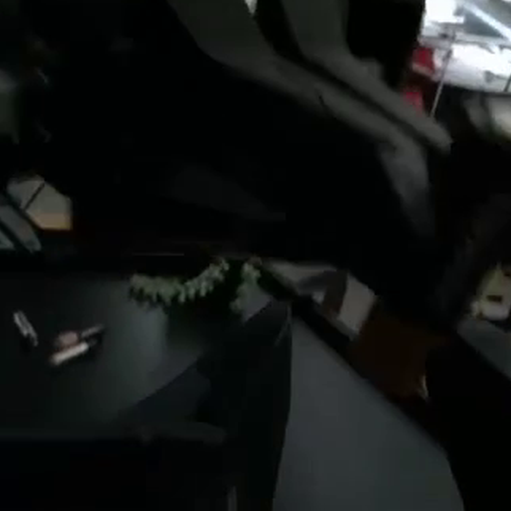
Q: How much lateral travel brings the tool tip in line with the batteries @ x=64, y=338? No need to be exact.
A: 21cm to the left
Q: Is the batteries @ x=64, y=338 still farther away than 18cm along the line the tool tip is pointing? (Y/N)
A: Y
